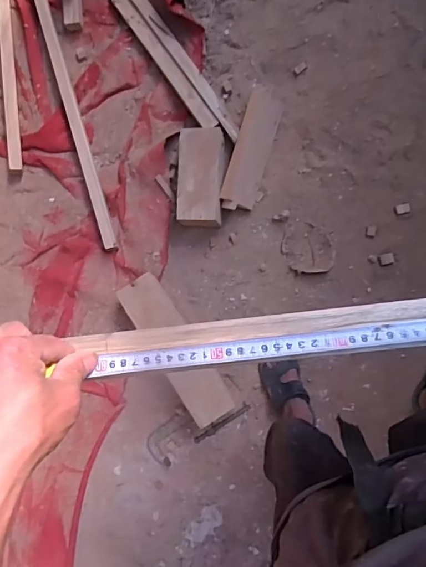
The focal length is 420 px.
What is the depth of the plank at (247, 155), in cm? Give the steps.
Opposite edges: (269, 89), (232, 210)
Real size ≈ 36.5 cm
Size in the image = sqrt((269 - 232)^2 + (210 - 89)^2) = 127 px
Depth = focal length * real size / size in the image = 420 * 36.5 / 127 = 120.7 cm
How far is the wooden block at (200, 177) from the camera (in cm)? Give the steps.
Opposite edges: (202, 127), (198, 226)
Real size ≈ 28.4 cm
Size in the image = sqrt((202 - 198)^2 + (226 - 127)^2) = 99 px
Depth = focal length * real size / size in the image = 420 * 28.4 / 99 = 120.5 cm
